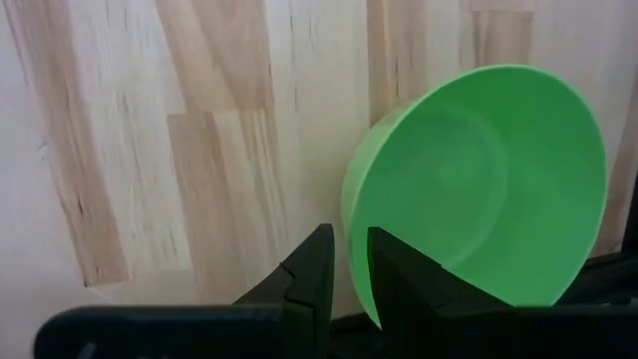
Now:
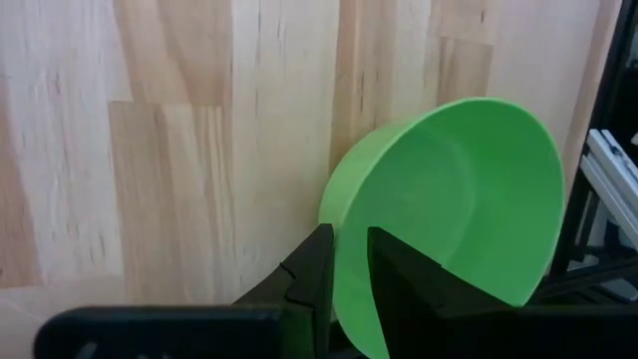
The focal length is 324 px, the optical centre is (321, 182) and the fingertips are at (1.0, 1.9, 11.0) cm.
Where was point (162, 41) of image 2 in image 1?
[208, 54]
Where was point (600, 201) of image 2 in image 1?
out of view
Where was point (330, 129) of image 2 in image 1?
[368, 115]
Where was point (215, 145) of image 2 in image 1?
[262, 143]
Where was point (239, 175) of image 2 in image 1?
[286, 168]
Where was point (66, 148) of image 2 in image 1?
[136, 159]
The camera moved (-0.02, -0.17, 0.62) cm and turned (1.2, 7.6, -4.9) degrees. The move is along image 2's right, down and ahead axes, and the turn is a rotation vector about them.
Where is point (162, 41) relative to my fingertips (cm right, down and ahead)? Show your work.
Same point in image 1: (208, 54)
Lens distortion: small
Without the rotation = (208, 54) rotated by (-1.2, -7.6, 4.9) degrees = (170, 44)
Disparity in x = 170 - 162 = 8 px, too small to triangulate
Depth by eye ≈ 11.5 cm
Right of the camera = (x - centre x) * depth / focal length = (162 - 321) * 11.5 / 324 = -5.6 cm
Down from the camera = (y - centre y) * depth / focal length = (41 - 182) * 11.5 / 324 = -5.0 cm
Offset = (right, down, depth) - fingertips = (-5.6, -5.0, 11.5) - (1.0, 1.9, 11.0) = (-6.6, -6.9, 0.5) cm
Between the fingers? no
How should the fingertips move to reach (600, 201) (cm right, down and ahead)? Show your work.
Same point in image 1: out of view, so can't triangulate
Depth by eye ≈ 22.4 cm
Right of the camera ≈ 19.6 cm
Down from the camera ≈ 1.3 cm
Offset = (right, down, depth) - fingertips = (19.6, 1.3, 22.4) - (1.0, 1.9, 11.0) = (18.6, -0.6, 11.4) cm
Between the fingers? no
